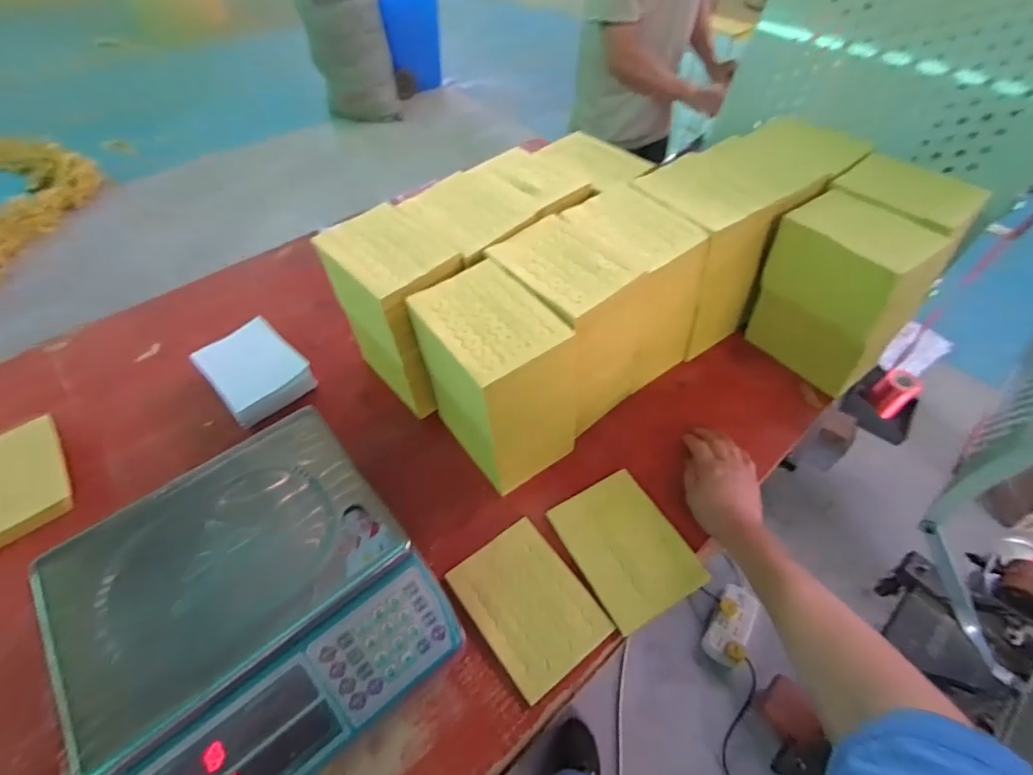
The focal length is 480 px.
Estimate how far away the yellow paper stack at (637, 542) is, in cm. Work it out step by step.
Endpoints: (588, 487), (668, 608)
Real size ≈ 17.3 cm
Size in pixels = √((668 − 588)² + (608 − 487)²) = 145 px
Depth = focal length × real size ÷ size in pixels = 480 × 17.3 ÷ 145 = 57.3 cm
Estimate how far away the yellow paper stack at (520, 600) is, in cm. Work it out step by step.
Endpoints: (486, 544), (575, 667)
Real size ≈ 16.9 cm
Size in pixels = √((575 − 486)² + (667 − 544)²) = 152 px
Depth = focal length × real size ÷ size in pixels = 480 × 16.9 ÷ 152 = 53.4 cm
